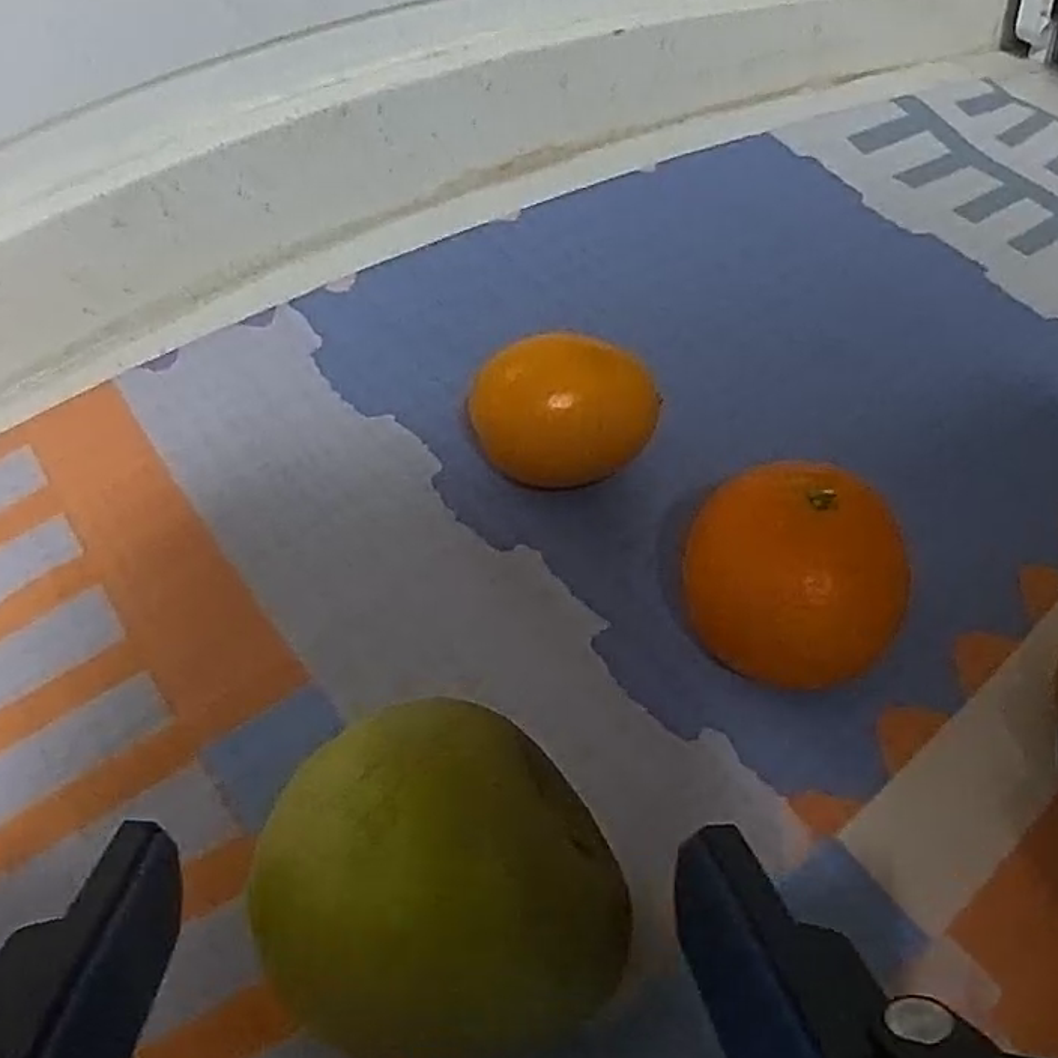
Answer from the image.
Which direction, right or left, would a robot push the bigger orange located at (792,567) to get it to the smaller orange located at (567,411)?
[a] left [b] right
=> a
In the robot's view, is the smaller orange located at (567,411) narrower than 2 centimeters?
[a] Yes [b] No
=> b
